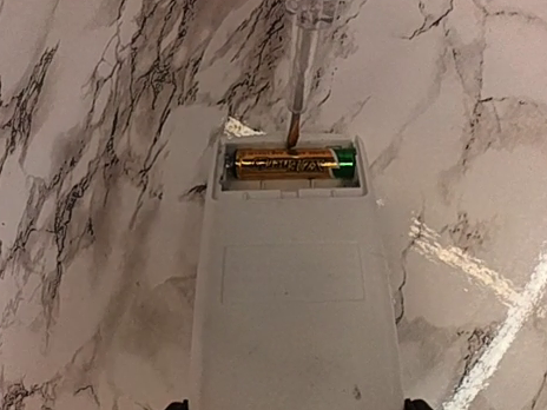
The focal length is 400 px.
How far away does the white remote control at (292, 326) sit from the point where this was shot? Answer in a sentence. The white remote control at (292, 326) appears at a camera distance of 9 cm.
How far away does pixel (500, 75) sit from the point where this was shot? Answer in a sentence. Pixel (500, 75) appears at a camera distance of 14 cm.
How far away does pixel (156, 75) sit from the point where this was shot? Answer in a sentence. Pixel (156, 75) appears at a camera distance of 18 cm.
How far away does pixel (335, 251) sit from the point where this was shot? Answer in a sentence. Pixel (335, 251) appears at a camera distance of 10 cm.
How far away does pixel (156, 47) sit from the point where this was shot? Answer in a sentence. Pixel (156, 47) appears at a camera distance of 18 cm.
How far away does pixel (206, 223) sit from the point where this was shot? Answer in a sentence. Pixel (206, 223) appears at a camera distance of 11 cm.
